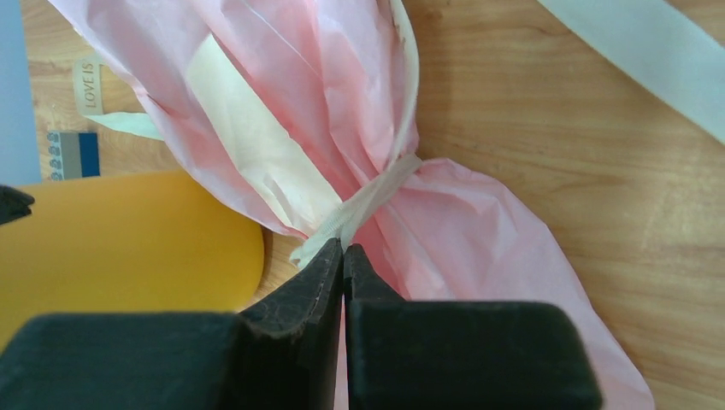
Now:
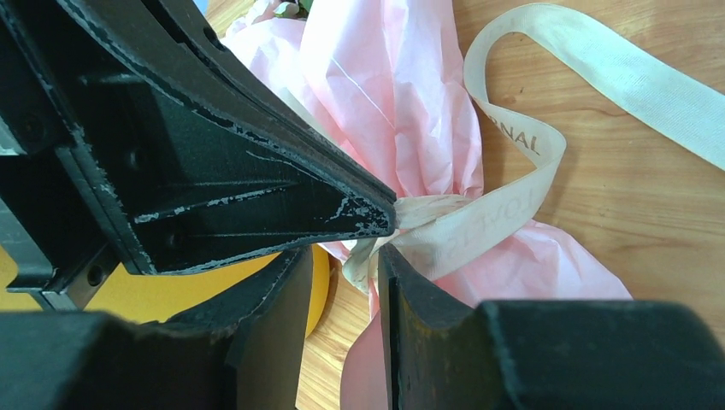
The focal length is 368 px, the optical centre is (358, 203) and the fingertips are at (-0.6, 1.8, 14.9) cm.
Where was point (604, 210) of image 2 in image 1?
[543, 148]
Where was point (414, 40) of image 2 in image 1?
out of view
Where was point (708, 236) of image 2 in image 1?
[642, 171]
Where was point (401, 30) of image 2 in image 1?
out of view
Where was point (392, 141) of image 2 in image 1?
[321, 95]
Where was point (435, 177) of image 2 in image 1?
[375, 140]
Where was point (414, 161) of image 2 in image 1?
[350, 121]
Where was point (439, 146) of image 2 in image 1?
[379, 108]
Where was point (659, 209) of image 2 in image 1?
[597, 145]
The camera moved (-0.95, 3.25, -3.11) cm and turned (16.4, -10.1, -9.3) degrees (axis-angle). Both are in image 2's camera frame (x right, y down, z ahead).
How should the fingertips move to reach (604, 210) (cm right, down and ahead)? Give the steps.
Same point in image 1: (543, 148)
Lens distortion: small
Corrected for the turn = (543, 148) rotated by (-16.4, 10.1, 9.3) degrees = (634, 294)
Shift in y = 294 - 210 = 84 px
Pixels from centre = 294 - 203 = 91 px
Depth = (focal length * move down - pixels from centre * move ahead) / shift = (368 * 3.25 - 91 * (-3.11)) / 84 = (1196 - (-283.01)) / 84 = 1479.01 / 84 = 17.6 cm
Right of the camera = (x - centre x) * depth / focal length = (604 - 358) * 17.6 / 368 = 11.8 cm
Down from the camera = (y - centre y) * depth / focal length = (210 - 203) * 17.6 / 368 = 0.3 cm
From the fingertips = (right, down, depth) - fingertips = (11.8, 0.3, 17.6) - (-0.6, 1.8, 14.9) = (12.4, -1.5, 2.7) cm
Between the fingers? no
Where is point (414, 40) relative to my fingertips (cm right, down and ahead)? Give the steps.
Same point in image 1: out of view, so can't triangulate
Estimated depth: about 18.0 cm
Right of the camera = (x - centre x) * depth / focal length = (414 - 358) * 18.0 / 368 = 2.7 cm
Down from the camera = (y - centre y) * depth / focal length = (40 - 203) * 18.0 / 368 = -8.0 cm
From the fingertips = (right, down, depth) - fingertips = (2.7, -8.0, 18.0) - (-0.6, 1.8, 14.9) = (3.3, -9.8, 3.1) cm
Between the fingers? no
